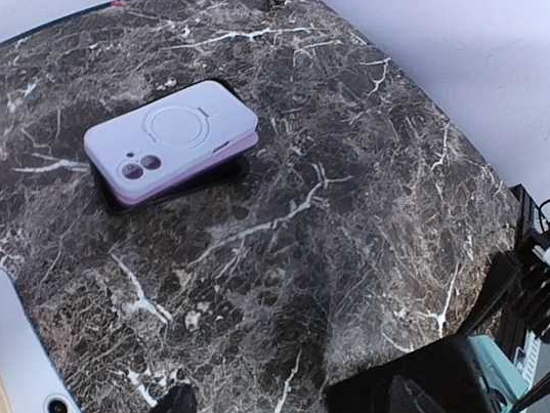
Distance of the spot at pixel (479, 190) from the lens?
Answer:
55.3 centimetres
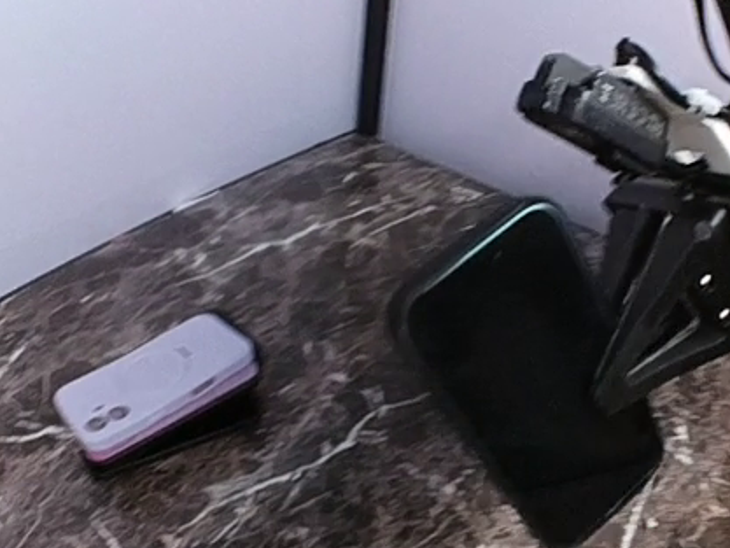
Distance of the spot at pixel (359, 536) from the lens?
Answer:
38.1 centimetres
